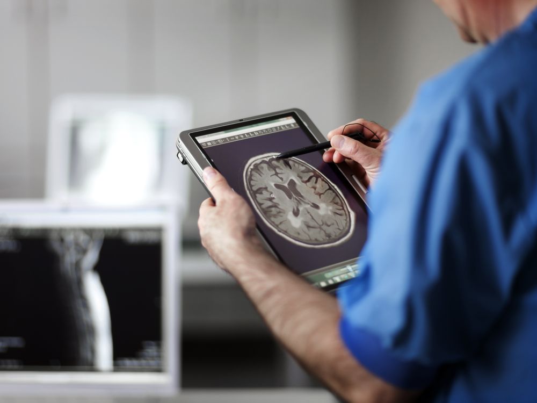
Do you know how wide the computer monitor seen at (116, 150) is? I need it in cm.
38 centimetres
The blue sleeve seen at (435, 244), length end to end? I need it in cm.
31 centimetres
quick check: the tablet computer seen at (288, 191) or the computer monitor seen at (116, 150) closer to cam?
The tablet computer
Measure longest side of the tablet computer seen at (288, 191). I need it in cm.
28 centimetres
